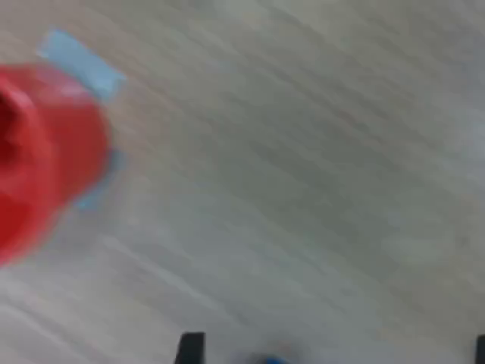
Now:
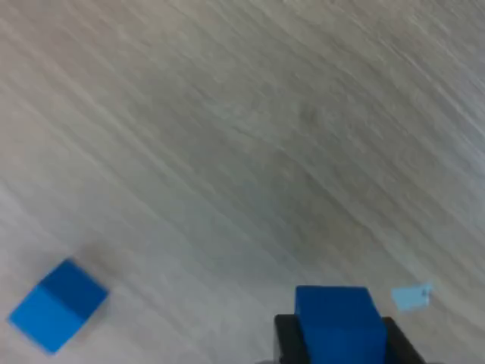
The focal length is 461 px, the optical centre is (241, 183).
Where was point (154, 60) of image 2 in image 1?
[349, 215]
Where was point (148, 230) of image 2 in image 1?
[344, 329]
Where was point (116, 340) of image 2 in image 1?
out of view
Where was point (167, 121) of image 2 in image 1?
[359, 253]
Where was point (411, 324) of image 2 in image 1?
out of view
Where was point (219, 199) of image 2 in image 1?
[400, 302]
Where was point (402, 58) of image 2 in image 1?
out of view
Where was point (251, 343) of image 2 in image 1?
out of view
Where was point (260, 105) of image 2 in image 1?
[430, 237]
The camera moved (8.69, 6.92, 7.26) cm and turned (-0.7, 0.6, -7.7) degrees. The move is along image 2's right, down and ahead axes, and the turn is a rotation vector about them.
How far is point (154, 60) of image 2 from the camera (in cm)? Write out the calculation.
Same point in image 1: (349, 215)
Lens distortion: small
Without the rotation = (349, 215) rotated by (0.7, -0.6, 7.7) degrees = (339, 223)
Disparity in x = 339 − 154 = 185 px
Pixels from centre = 339 − 241 = 98 px
Depth = (focal length × move right − pixels from centre × move ahead) ÷ disparity = (461 × 8.69 − 98 × 7.26) ÷ 185 = (4006.09 − 711.48) ÷ 185 = 3294.61 ÷ 185 = 17.8 cm
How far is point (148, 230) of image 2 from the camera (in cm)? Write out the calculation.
Same point in image 1: (344, 329)
Lens distortion: small
Without the rotation = (344, 329) rotated by (0.7, -0.6, 7.7) degrees = (319, 335)
Disparity in x = 319 − 148 = 171 px
Pixels from centre = 319 − 241 = 78 px
Depth = (focal length × move right − pixels from centre × move ahead) ÷ disparity = (461 × 8.69 − 78 × 7.26) ÷ 171 = (4006.09 − 566.28) ÷ 171 = 3439.81 ÷ 171 = 20.1 cm
